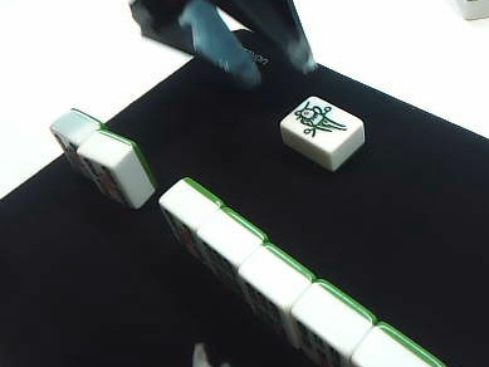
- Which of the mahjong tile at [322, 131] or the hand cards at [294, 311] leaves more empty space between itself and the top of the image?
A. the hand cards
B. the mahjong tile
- A.
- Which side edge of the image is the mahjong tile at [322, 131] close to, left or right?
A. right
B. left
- A.
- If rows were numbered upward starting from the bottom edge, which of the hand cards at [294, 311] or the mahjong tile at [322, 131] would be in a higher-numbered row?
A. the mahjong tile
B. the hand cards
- A.
